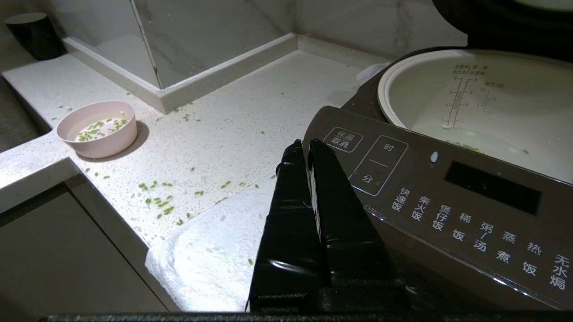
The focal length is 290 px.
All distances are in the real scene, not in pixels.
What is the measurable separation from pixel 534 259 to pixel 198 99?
596 mm

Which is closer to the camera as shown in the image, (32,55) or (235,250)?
(235,250)

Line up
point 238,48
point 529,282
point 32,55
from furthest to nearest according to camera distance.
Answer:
point 32,55, point 238,48, point 529,282

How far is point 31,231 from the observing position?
0.511 meters

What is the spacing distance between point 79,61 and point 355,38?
71.3 centimetres

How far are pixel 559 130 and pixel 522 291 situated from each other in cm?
31.5

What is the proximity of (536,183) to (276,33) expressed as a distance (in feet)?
2.291

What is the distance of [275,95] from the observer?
619mm

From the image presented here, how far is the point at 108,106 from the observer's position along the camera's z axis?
1.734ft

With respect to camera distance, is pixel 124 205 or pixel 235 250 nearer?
pixel 235 250

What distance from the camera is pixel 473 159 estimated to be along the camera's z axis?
0.541 feet

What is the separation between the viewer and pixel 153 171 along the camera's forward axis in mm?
458

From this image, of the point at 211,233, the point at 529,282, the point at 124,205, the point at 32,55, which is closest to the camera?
the point at 529,282

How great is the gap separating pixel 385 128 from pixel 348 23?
57.5cm

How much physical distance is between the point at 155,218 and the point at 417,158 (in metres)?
0.345

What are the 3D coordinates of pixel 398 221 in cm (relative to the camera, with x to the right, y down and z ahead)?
(5.5, 2.8, 14.6)

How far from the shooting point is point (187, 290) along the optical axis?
316mm

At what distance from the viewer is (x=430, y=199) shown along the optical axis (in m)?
0.153

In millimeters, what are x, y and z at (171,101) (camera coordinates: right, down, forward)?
(-230, -126, 572)

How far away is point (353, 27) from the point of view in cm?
67.1

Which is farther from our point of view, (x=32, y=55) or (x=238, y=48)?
(x=32, y=55)

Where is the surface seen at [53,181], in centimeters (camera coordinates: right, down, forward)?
(-39.5, 2.6, 48.8)

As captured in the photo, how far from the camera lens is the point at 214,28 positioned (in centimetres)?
58.9
